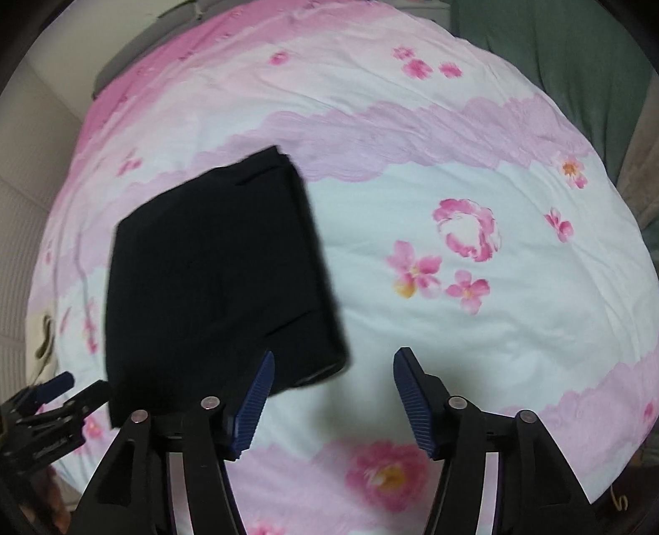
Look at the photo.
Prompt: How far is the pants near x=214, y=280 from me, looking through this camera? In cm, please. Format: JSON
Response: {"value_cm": 24.8}

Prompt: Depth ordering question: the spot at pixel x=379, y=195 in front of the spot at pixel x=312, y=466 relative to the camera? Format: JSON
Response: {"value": false}

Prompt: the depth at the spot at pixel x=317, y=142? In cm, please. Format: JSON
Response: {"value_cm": 27.9}

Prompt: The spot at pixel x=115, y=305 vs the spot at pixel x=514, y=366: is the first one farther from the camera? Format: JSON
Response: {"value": true}

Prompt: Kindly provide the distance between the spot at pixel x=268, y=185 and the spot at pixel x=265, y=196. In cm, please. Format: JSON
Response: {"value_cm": 1.2}

